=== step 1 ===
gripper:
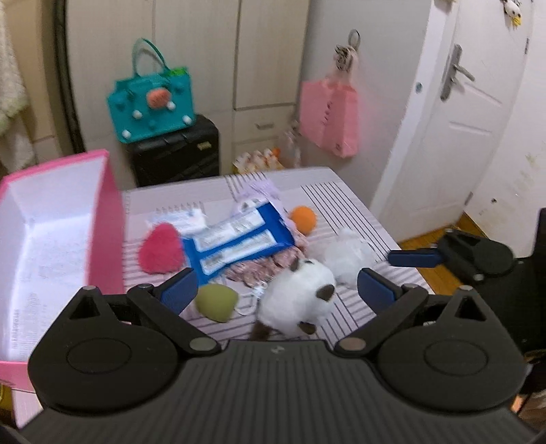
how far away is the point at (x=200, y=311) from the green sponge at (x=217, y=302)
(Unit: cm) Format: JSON {"estimate_cm": 2.3}
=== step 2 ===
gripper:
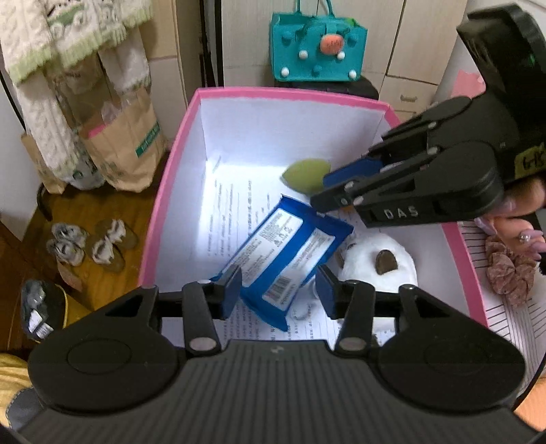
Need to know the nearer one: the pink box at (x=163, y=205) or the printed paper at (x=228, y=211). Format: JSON {"estimate": "pink box"}
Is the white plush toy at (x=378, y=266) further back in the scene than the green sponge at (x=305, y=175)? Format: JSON {"estimate": false}
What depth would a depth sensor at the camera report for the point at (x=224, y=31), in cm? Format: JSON {"estimate_cm": 68.8}
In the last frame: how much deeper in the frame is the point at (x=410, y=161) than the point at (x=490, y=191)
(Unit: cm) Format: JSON {"estimate_cm": 4.9}
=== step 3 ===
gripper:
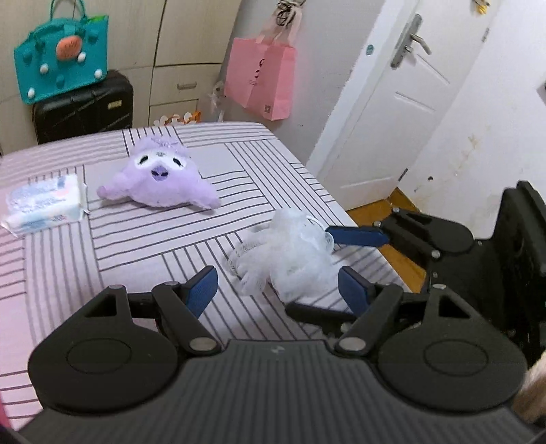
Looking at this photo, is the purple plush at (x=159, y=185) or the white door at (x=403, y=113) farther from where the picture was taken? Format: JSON {"estimate": "white door"}
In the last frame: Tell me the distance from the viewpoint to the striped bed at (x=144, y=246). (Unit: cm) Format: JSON {"estimate_cm": 18.3}
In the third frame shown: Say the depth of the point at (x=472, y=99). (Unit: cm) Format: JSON {"estimate_cm": 99.6}
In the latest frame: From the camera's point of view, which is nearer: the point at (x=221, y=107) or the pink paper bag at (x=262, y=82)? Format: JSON {"estimate": "pink paper bag at (x=262, y=82)"}
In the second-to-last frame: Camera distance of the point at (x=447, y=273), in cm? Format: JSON {"estimate_cm": 15.0}
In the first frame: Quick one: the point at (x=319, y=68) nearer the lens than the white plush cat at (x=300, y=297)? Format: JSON {"estimate": false}
